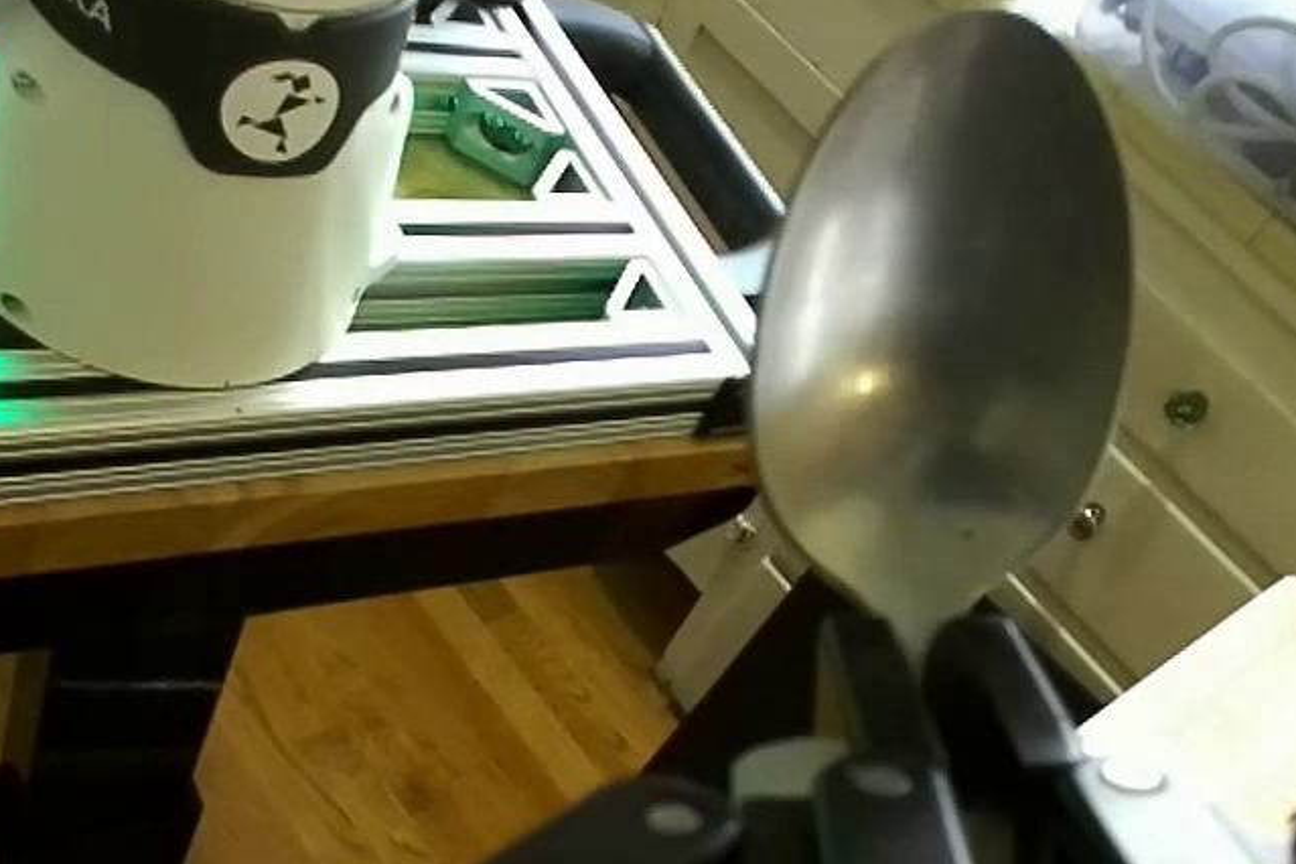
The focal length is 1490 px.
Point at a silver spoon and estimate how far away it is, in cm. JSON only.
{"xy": [948, 297], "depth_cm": 16.3}
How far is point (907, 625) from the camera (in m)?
0.17
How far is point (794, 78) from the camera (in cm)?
135.5
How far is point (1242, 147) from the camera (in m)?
1.08
